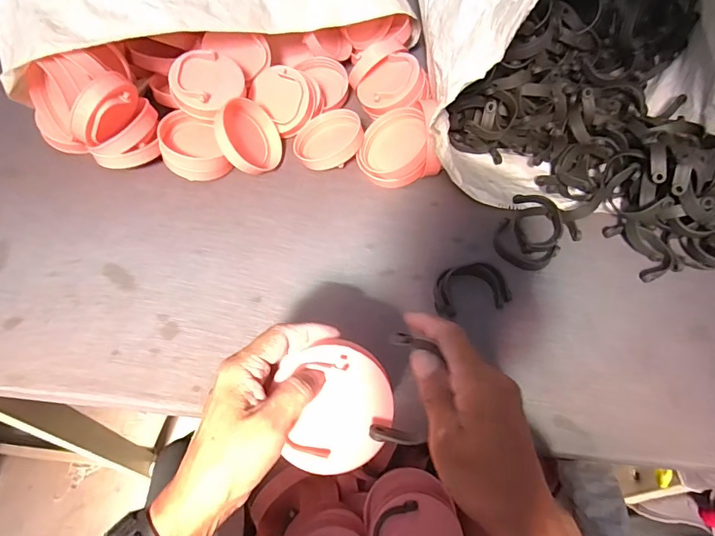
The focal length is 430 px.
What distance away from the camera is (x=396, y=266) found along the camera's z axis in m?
0.516

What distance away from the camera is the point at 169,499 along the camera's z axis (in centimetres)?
26.5

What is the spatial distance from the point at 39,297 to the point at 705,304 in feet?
2.477

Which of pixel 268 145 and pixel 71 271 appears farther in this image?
pixel 268 145

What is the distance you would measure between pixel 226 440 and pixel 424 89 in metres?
0.530

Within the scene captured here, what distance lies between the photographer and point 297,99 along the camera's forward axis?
60.8 centimetres

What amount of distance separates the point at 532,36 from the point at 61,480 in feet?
4.281

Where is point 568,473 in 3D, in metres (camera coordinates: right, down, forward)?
(0.230, 0.224, 0.474)

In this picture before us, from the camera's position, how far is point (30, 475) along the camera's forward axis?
1029mm

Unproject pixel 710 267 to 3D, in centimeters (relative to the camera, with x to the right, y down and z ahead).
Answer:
(41.6, 0.0, 51.3)

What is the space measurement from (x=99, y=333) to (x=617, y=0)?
29.74 inches

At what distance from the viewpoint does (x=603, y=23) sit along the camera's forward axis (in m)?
0.606

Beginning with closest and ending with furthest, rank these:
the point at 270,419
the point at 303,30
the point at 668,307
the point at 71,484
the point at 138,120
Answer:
the point at 270,419, the point at 668,307, the point at 138,120, the point at 303,30, the point at 71,484

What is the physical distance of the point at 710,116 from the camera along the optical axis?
572 mm

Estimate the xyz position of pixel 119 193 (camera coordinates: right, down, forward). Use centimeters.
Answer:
(-31.2, -9.7, 57.0)

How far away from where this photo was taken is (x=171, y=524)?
0.256 meters

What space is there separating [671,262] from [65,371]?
681 millimetres

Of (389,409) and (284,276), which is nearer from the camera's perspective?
(389,409)

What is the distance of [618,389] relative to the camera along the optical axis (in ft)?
1.446

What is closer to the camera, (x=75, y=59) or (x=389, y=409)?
(x=389, y=409)

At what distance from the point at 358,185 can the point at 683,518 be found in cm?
69.2

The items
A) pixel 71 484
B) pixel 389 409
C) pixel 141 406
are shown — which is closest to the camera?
pixel 389 409

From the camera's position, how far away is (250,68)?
63.5cm
